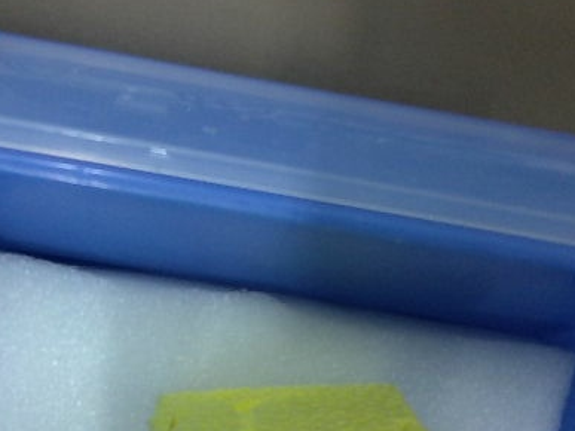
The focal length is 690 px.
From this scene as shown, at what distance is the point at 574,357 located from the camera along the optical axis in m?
0.19

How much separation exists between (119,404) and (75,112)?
0.08m

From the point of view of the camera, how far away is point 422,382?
0.603 ft

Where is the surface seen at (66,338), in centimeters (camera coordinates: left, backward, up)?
(5.7, -17.2, -3.2)

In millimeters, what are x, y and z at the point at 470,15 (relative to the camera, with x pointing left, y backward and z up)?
(-55, -217, 60)

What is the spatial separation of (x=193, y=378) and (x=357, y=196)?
6.9 centimetres

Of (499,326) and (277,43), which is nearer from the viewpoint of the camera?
(499,326)

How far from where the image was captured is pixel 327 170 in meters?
0.15

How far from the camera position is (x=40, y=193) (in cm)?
14.4

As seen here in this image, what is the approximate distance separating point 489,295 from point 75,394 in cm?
10.7

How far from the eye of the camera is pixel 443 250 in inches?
5.91

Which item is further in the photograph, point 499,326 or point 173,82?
point 499,326

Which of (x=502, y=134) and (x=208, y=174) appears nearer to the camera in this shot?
(x=208, y=174)

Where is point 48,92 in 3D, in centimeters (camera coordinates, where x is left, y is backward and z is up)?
(5.1, -14.6, 2.6)

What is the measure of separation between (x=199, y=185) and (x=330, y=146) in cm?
3.1

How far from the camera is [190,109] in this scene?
152 mm

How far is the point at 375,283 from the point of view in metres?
0.17

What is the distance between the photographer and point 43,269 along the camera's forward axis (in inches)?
6.75

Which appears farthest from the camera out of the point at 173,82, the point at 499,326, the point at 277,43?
the point at 277,43

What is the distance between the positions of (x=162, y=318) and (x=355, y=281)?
5.1 centimetres

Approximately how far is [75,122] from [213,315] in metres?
0.06

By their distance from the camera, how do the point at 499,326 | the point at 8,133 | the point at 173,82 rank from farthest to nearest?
the point at 499,326 > the point at 173,82 > the point at 8,133

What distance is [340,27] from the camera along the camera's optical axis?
0.699 feet
